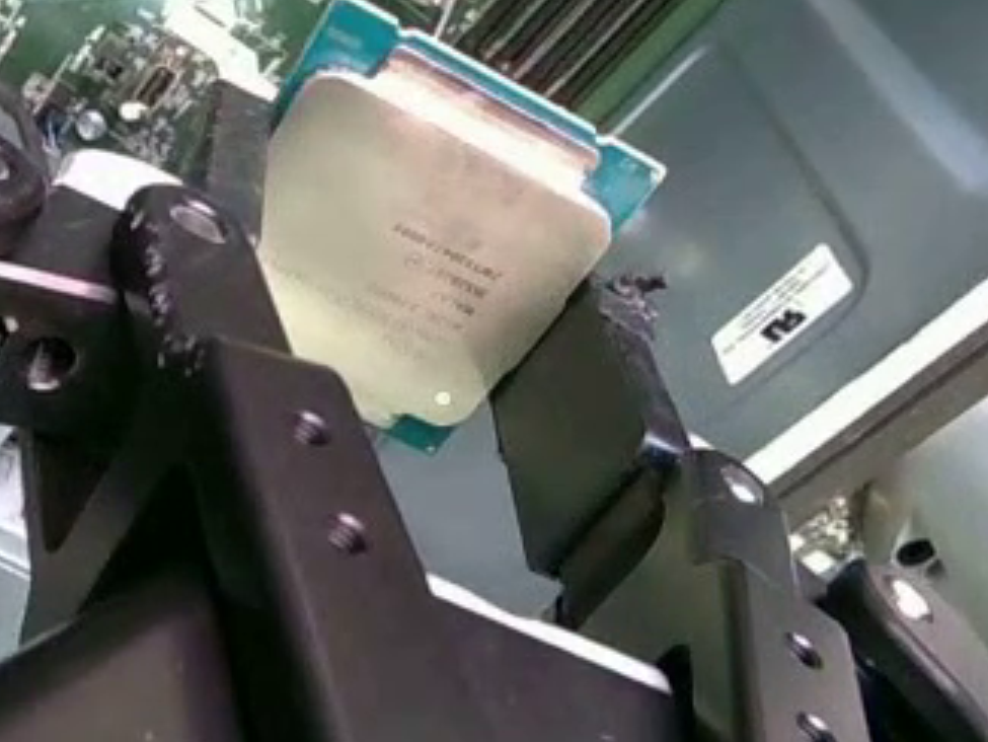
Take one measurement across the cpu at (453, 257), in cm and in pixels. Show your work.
Actual span ≈ 4.2 cm
Edge pixels: (265, 149), (555, 316)
Span in pixels = √((555 - 265)² + (316 - 149)²) = 335 px
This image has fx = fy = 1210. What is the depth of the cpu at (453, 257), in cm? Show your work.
Distance from the camera = focal length · actual span / span in pixels = 1210 · 4.2 / 335 = 15.2 cm
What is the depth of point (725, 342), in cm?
24.4
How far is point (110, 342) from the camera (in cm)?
10.6
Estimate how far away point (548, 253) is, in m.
0.14
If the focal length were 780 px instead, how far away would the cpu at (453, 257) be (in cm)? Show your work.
Distance from the camera = focal length · actual span / span in pixels = 780 · 4.2 / 335 = 9.8 cm
